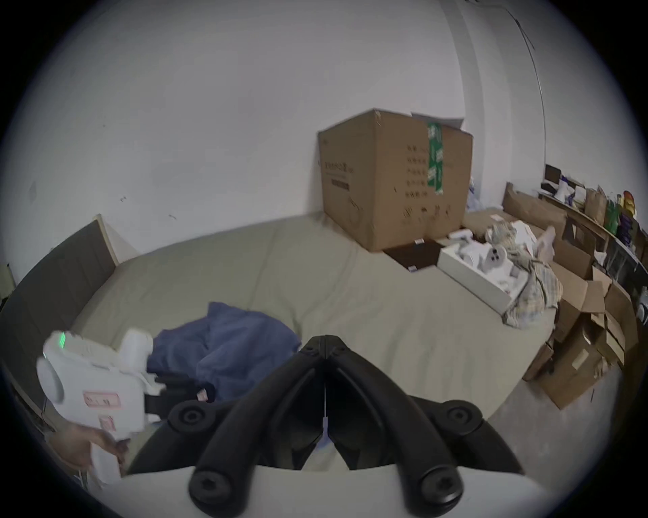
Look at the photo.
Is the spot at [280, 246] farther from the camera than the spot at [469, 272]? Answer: yes
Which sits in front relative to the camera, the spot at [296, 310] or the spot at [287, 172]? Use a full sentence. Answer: Comparing how far the spot at [296, 310] and the spot at [287, 172] are from the camera, the nearer is the spot at [296, 310].
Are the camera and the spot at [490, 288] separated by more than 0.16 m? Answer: yes
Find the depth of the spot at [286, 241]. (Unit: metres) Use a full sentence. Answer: The scene depth at the spot at [286, 241] is 0.808 m.
